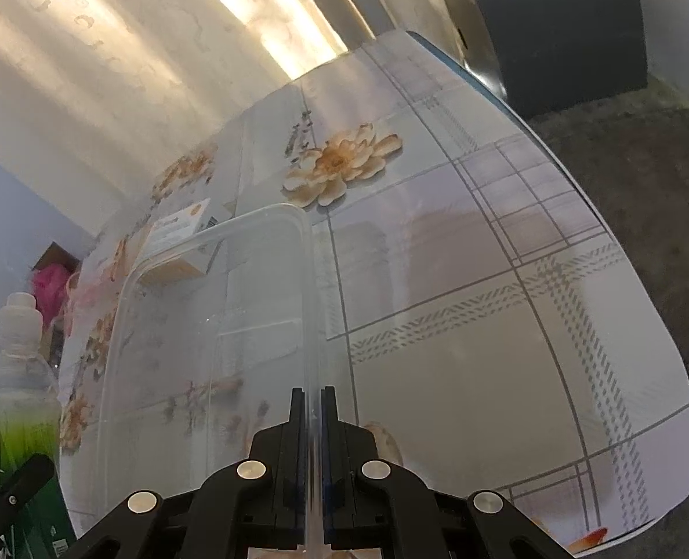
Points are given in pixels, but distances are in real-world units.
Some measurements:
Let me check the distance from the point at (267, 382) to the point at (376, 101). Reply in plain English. My estimate is 29.7 cm.
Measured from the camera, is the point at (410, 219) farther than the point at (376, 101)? No.
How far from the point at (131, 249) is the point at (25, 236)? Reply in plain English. Best guess: 117.1 cm.
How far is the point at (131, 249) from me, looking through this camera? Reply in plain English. Maybe 45.9 cm.
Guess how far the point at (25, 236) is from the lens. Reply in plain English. 104.3 cm from the camera.
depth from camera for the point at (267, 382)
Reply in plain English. Around 21.9 cm.
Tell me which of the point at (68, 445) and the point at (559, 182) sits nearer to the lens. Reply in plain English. The point at (559, 182) is closer to the camera.
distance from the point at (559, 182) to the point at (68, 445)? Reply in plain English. 55.0 cm
